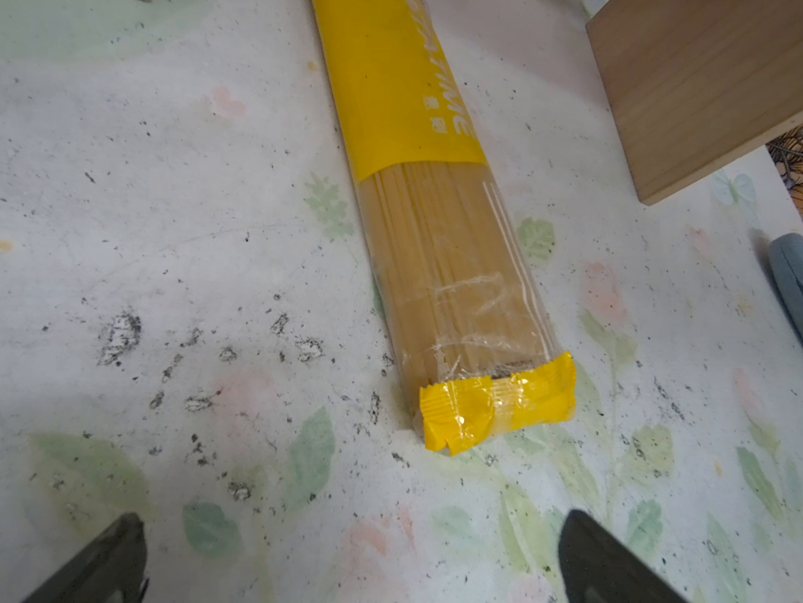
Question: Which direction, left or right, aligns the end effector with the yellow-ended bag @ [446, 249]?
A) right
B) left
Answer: A

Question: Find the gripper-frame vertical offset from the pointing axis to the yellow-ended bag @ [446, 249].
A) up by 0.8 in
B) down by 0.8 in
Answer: A

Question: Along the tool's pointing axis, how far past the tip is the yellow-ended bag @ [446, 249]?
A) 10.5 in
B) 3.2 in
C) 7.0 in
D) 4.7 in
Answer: D

